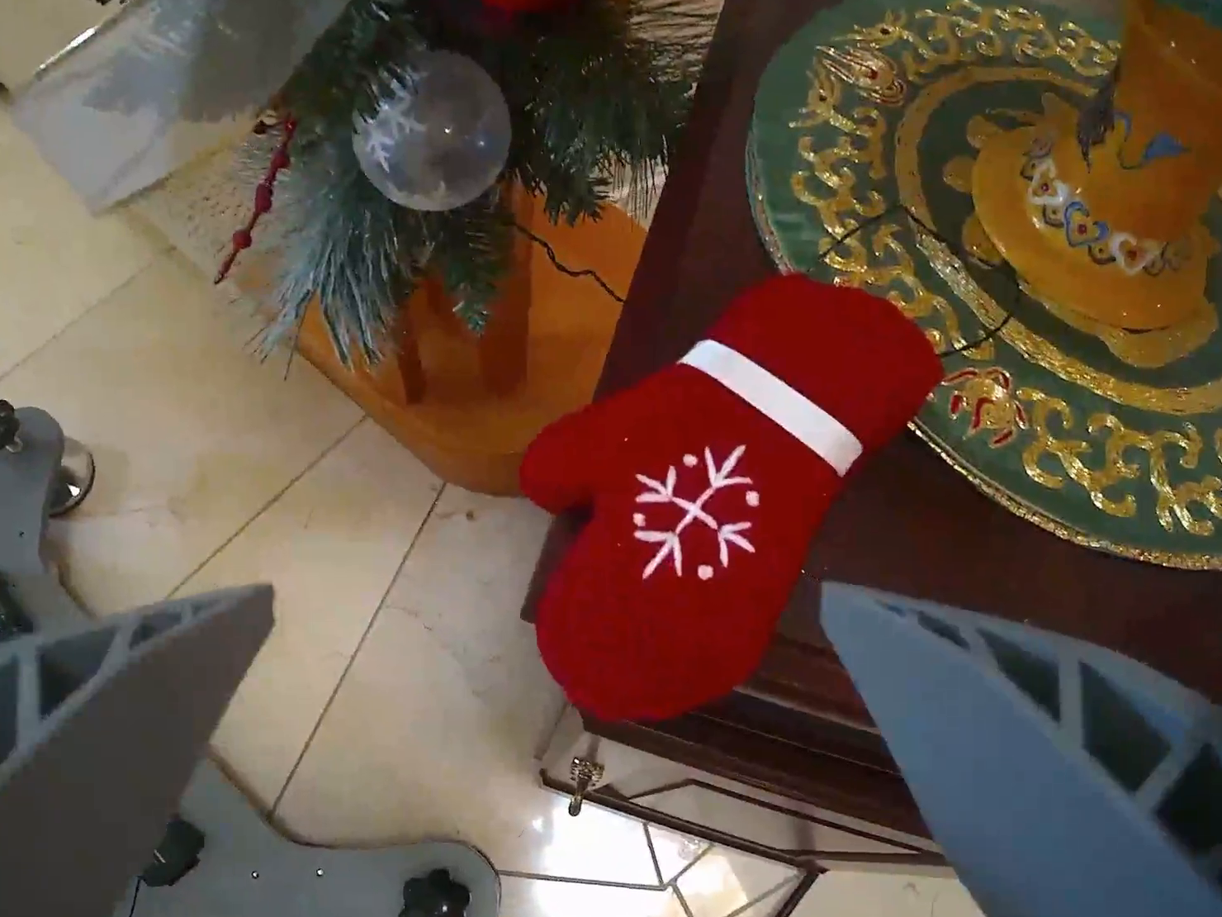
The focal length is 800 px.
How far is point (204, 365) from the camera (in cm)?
101.5
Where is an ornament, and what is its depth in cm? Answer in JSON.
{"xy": [434, 144], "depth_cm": 37.4}
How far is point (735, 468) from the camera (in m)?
0.195
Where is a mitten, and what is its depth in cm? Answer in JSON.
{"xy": [706, 468], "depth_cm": 19.5}
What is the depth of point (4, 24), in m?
1.123
